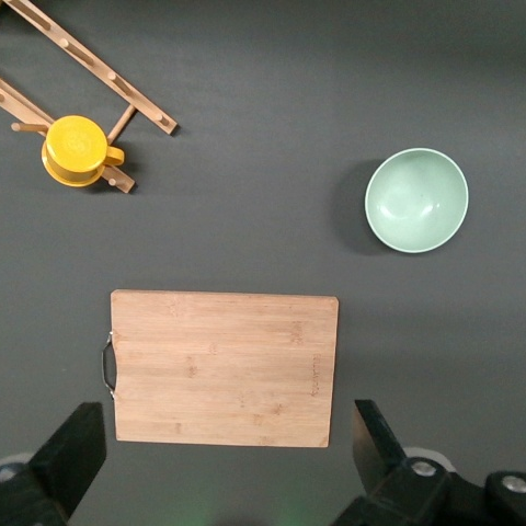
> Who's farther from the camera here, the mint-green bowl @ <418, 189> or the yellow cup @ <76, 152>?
mint-green bowl
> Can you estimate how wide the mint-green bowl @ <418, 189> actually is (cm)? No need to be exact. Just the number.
14
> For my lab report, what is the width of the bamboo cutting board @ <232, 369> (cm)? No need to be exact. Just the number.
32
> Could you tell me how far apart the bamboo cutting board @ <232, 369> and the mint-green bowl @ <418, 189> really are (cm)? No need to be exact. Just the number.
37
